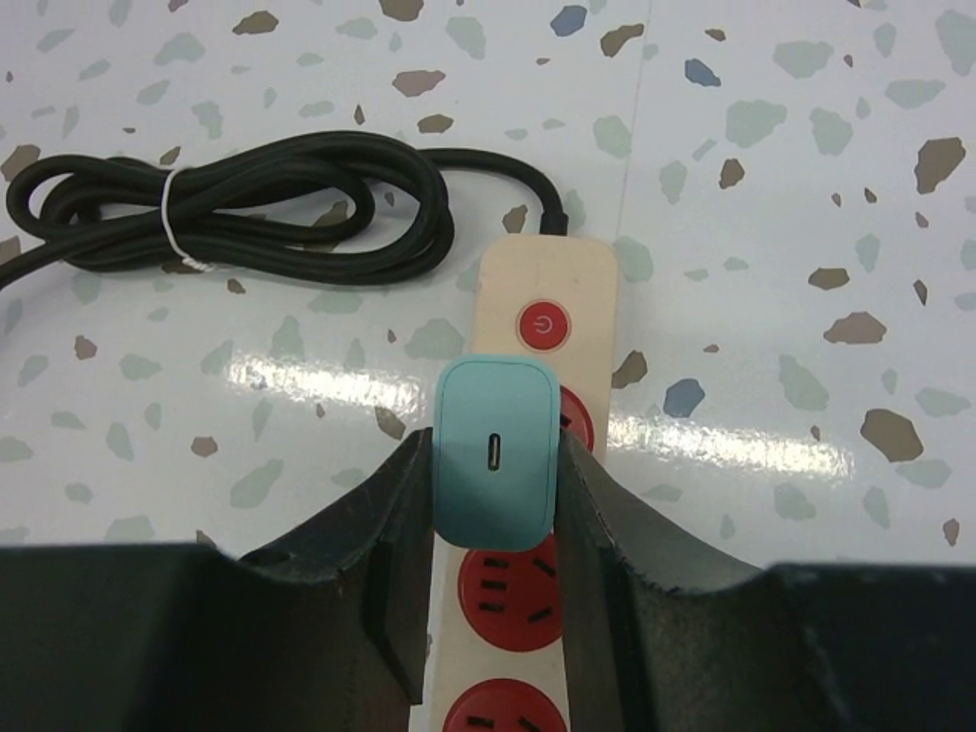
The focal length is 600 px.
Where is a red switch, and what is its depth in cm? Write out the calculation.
Pixel: (543, 325)
Edge pixels: (525, 344), (561, 308)
Size in pixels = √((561 - 525)² + (344 - 308)²) = 51 px
Real size ≈ 1.6 cm
Depth = focal length × real size / size in pixels = 600 × 1.6 / 51 = 18.8 cm
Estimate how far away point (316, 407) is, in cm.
22.4
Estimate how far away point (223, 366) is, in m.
0.23
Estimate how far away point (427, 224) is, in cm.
20.3
